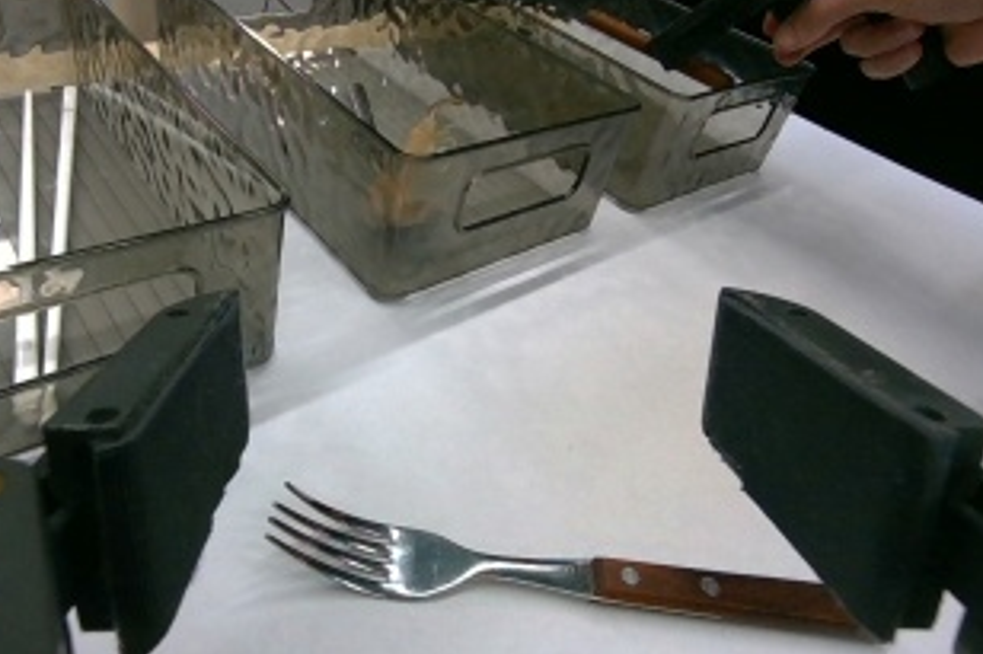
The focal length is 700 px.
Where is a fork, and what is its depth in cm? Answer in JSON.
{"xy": [394, 563], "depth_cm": 21.8}
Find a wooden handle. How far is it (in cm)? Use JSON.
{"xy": [690, 591], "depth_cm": 21.9}
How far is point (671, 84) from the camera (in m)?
0.543
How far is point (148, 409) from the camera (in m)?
0.069
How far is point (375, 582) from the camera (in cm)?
21.2
